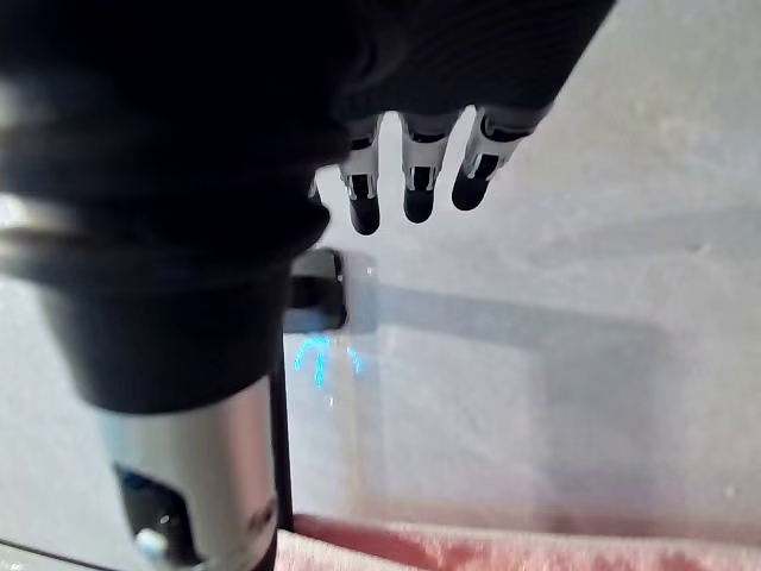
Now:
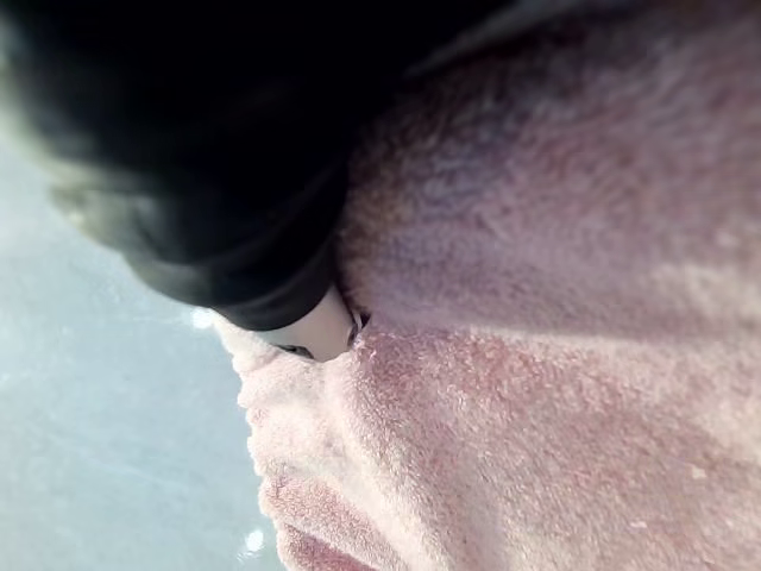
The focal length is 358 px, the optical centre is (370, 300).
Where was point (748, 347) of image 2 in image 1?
out of view
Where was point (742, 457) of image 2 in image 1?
out of view
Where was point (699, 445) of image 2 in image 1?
out of view
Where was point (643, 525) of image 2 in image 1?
out of view
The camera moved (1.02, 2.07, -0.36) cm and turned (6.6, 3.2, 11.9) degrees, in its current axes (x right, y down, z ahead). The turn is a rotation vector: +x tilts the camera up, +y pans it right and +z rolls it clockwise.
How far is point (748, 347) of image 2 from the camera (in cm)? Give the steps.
In image 1: out of view, so can't triangulate
Estimated depth ≈ 6.1 cm
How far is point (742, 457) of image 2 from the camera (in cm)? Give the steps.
In image 1: out of view, so can't triangulate
Estimated depth ≈ 7.0 cm
